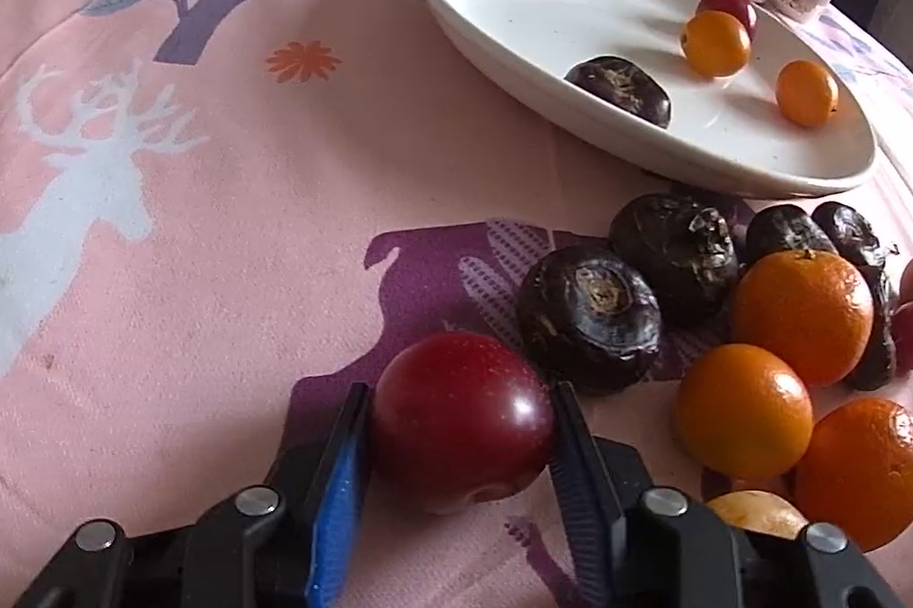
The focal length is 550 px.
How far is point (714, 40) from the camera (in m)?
0.24
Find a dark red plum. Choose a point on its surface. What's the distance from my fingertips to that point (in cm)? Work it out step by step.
Where the fingertips would meet: pixel (457, 407), depth ≈ 13.1 cm
Dark red plum: pixel (462, 420), depth ≈ 9.9 cm
Ahead = object depth - fingertip depth = 9.9 - 13.1 = -3.2 cm
Right of the fingertips ≈ 0.1 cm
Down from the fingertips ≈ -0.6 cm
Straight-line distance = sqrt(ahead^2 + right^2 + down^2) = sqrt((-3.2)^2 + 0.1^2 + (-0.6)^2) = 3.3 cm
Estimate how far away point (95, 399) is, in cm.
11.6
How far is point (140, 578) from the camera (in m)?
0.06
